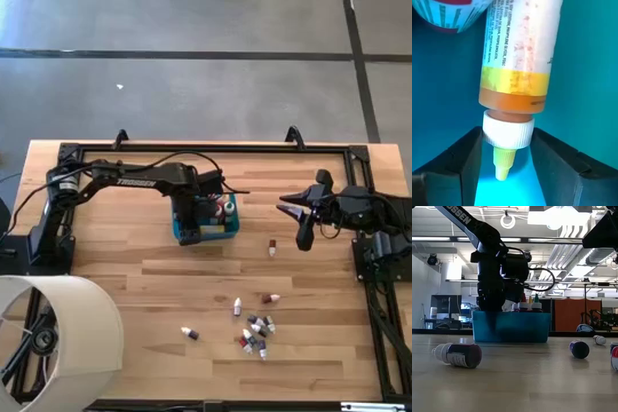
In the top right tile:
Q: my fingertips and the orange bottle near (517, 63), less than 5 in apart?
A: Yes
